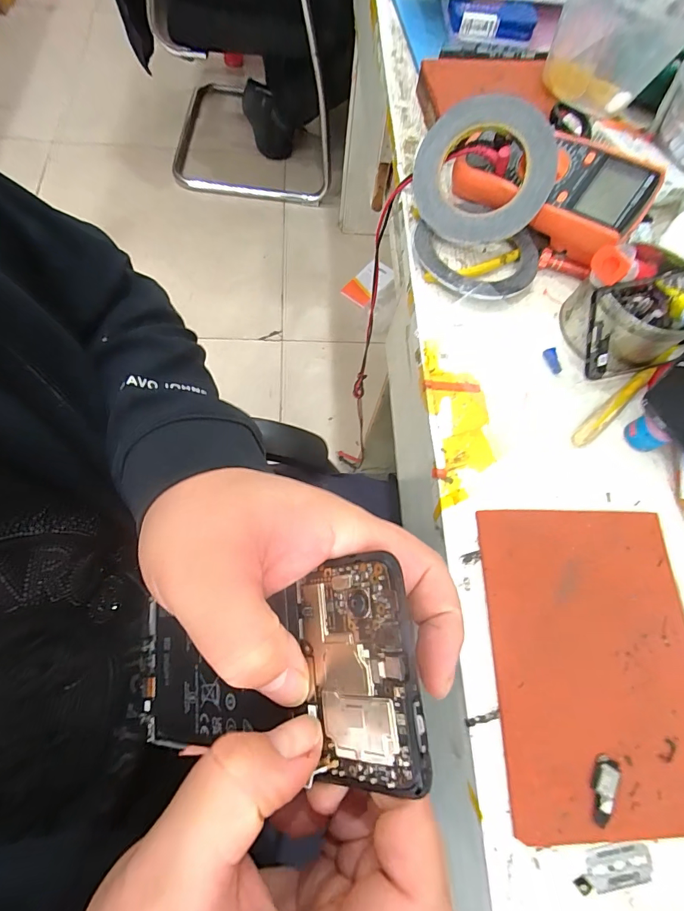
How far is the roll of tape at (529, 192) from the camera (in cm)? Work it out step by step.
Opposite edges: (484, 94), (484, 244)
Real size ≈ 13.9 cm
Size in the image = 244 − 94 = 150 px
Focal length ≈ 410 px
Distance from the camera = focal length × real size ÷ size in the image = 410 × 13.9 ÷ 150 = 38.0 cm
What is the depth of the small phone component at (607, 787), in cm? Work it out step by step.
Opposite edges: (610, 758), (595, 824)
Real size ≈ 4.2 cm
Size in the image = √((610 − 595)² + (824 − 758)²) = 68 px
Distance from the camera = focal length × real size ÷ size in the image = 410 × 4.2 ÷ 68 = 25.3 cm
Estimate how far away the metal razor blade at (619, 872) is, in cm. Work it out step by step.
Opposite edges: (585, 875), (652, 860)
Real size ≈ 4.2 cm
Size in the image = √((652 − 585)² + (875 − 860)²) = 69 px
Distance from the camera = focal length × real size ÷ size in the image = 410 × 4.2 ÷ 69 = 25.0 cm
